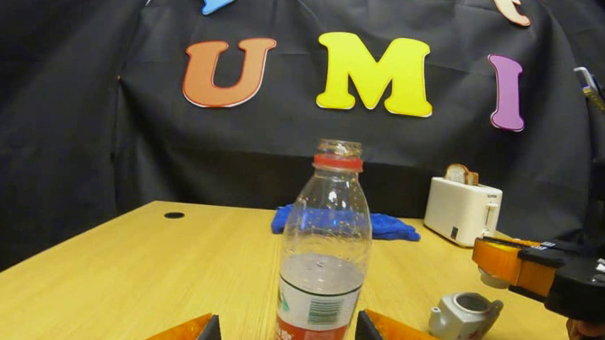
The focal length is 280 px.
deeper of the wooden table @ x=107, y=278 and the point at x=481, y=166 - The point at x=481, y=166
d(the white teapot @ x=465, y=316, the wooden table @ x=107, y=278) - 42.6 cm
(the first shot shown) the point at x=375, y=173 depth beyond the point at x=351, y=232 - 59.6 cm
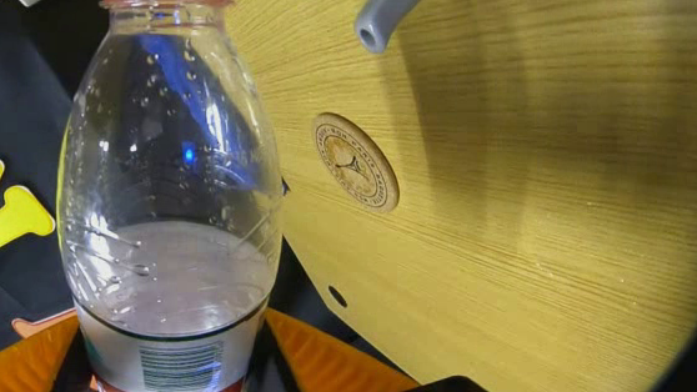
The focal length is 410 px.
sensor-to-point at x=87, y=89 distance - 7.5 cm
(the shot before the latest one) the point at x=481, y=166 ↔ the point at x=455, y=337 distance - 71.4 cm
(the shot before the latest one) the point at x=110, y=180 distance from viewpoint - 70.9 cm
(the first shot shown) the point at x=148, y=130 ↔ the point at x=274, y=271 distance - 66.1 cm
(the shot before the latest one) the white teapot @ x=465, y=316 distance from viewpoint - 18.0 cm
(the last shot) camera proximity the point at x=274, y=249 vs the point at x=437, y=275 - The point at x=274, y=249
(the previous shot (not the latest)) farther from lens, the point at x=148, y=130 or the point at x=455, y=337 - The point at x=148, y=130
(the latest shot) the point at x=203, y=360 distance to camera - 10.0 cm
